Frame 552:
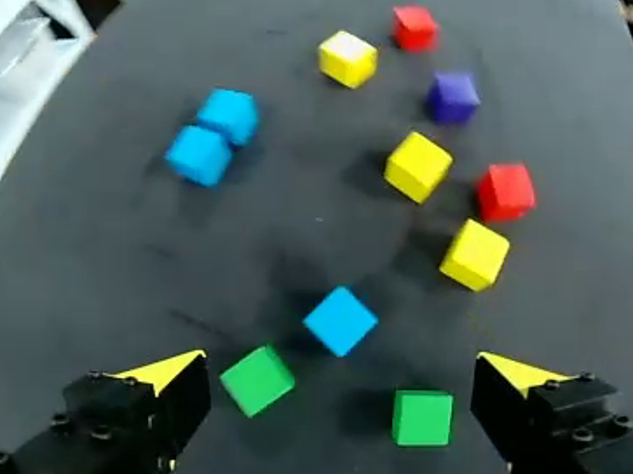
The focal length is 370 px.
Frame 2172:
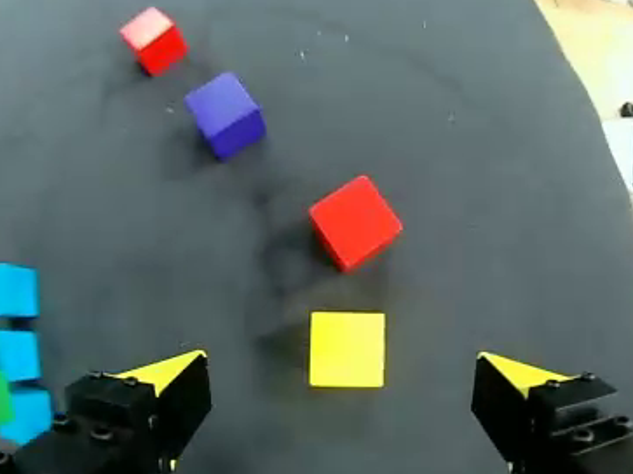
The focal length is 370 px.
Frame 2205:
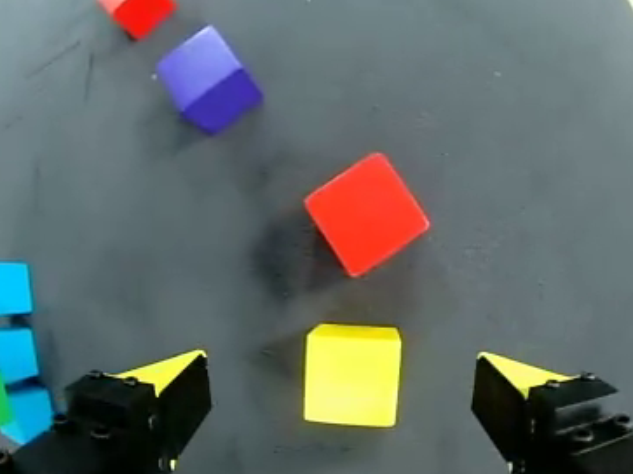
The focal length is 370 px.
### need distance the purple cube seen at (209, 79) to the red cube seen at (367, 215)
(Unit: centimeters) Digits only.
7.9

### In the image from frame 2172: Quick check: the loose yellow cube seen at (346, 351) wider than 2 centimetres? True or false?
True

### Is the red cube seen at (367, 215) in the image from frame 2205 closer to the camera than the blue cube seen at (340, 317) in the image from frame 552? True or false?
True

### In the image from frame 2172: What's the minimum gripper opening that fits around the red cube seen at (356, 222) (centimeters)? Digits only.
3.3

